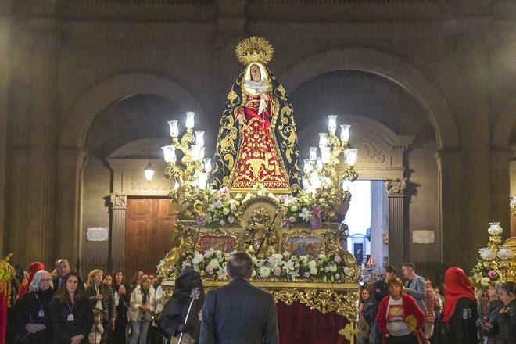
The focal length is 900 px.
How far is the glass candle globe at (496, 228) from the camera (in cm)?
1344.5
